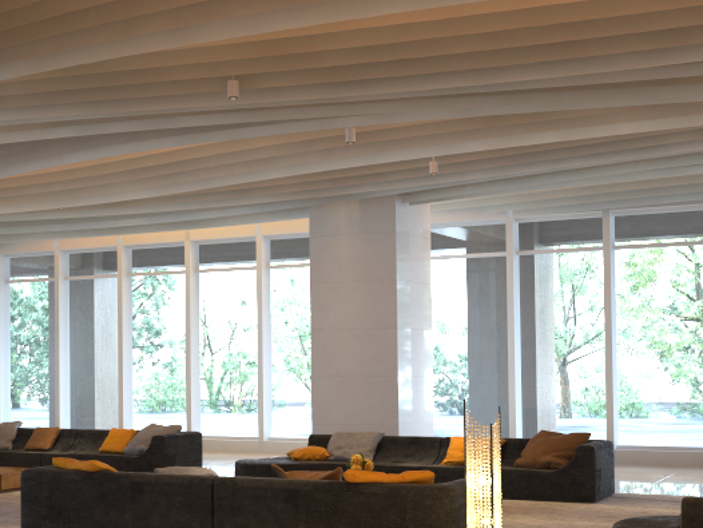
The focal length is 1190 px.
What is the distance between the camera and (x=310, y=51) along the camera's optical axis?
29.3 feet

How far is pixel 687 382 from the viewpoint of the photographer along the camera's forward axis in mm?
16384

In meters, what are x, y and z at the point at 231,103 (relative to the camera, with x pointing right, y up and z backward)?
(-0.96, 1.28, -9.49)

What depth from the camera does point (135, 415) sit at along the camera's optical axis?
66.0ft

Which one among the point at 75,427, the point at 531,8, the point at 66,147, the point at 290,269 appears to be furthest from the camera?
the point at 75,427

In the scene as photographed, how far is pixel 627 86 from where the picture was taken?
9669 mm

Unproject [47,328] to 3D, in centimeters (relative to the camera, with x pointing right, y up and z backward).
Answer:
(-549, -115, -2105)

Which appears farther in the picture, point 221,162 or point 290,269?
point 290,269

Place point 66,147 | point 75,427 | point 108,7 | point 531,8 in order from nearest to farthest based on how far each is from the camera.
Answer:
point 108,7
point 531,8
point 66,147
point 75,427

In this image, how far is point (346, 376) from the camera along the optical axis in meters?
15.6

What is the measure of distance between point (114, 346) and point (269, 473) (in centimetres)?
824

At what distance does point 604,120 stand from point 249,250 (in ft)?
30.3

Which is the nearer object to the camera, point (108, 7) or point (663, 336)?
point (108, 7)

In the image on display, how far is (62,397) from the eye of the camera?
20616 millimetres

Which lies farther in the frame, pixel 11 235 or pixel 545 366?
pixel 11 235

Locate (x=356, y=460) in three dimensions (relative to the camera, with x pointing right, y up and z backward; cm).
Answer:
(4, -181, -1084)

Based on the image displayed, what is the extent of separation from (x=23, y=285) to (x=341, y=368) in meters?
8.26

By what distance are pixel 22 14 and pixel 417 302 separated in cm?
888

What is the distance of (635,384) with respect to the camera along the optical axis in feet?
54.7

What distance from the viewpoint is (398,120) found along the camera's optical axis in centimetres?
1038

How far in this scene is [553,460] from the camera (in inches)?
484

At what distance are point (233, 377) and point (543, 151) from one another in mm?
8107

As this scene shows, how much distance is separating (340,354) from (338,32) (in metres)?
7.36
